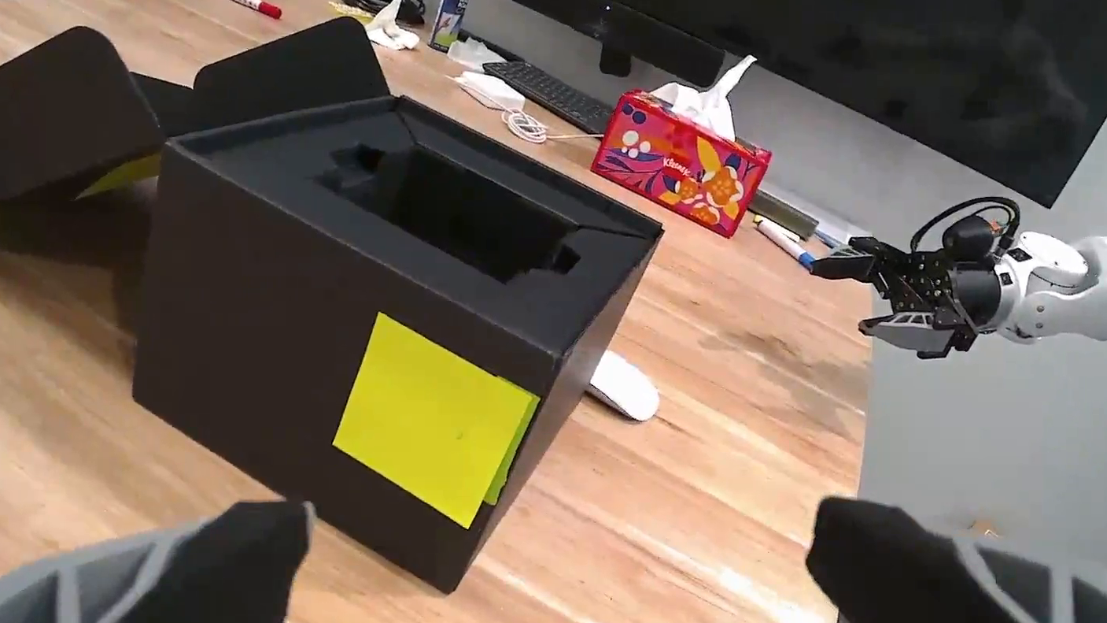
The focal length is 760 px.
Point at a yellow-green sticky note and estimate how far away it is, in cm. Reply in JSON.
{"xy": [438, 424], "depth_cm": 33.7}
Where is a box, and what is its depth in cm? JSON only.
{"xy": [704, 175], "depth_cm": 107.0}
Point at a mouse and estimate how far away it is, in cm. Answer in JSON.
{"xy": [620, 387], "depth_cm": 59.1}
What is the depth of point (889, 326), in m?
0.638
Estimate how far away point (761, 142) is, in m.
1.487
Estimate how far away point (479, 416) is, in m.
0.330
